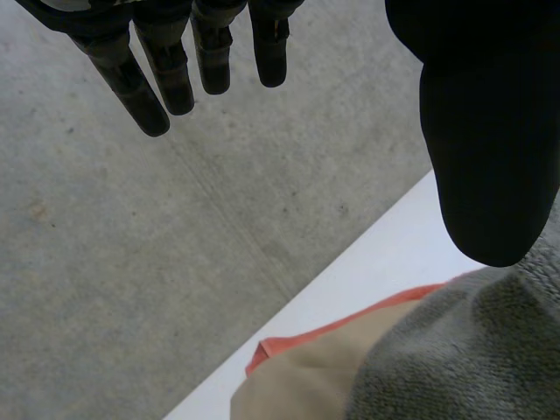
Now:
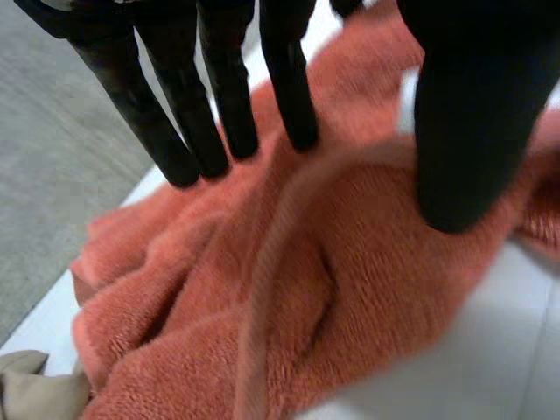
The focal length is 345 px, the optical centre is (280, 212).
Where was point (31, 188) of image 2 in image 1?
[222, 293]
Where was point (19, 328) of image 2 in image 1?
[189, 396]
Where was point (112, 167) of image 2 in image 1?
[275, 285]
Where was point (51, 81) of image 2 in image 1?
[252, 221]
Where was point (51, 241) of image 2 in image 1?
[223, 334]
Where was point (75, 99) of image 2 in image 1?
[263, 233]
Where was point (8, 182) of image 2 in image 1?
[210, 286]
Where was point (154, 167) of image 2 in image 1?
[304, 289]
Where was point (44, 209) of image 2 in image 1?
[225, 309]
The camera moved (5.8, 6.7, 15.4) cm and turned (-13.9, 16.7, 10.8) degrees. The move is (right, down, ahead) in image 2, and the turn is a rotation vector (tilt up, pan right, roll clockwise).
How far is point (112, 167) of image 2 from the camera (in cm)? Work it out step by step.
Same point in image 1: (275, 285)
Lens distortion: small
With the camera's turn undone = (275, 285) rotated by (13.9, -16.7, -10.8) degrees = (179, 211)
Disparity in x = 179 − 112 = 67 px
Pixels from centre = 179 − 280 = -101 px
Depth = (focal length × move right − pixels from centre × move ahead) ÷ disparity = (345 × 5.8 − (-101) × 15.4) ÷ 67 = (2001 − (-1555.4)) ÷ 67 = 3556.4 ÷ 67 = 53.1 cm
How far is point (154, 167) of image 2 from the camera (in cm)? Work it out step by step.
Same point in image 1: (304, 289)
Lens distortion: small
With the camera's turn undone = (304, 289) rotated by (13.9, -16.7, -10.8) degrees = (209, 208)
Disparity in x = 209 − 154 = 55 px
Pixels from centre = 209 − 280 = -71 px
Depth = (focal length × move right − pixels from centre × move ahead) ÷ disparity = (345 × 5.8 − (-71) × 15.4) ÷ 55 = (2001 − (-1093.4)) ÷ 55 = 3094.4 ÷ 55 = 56.3 cm
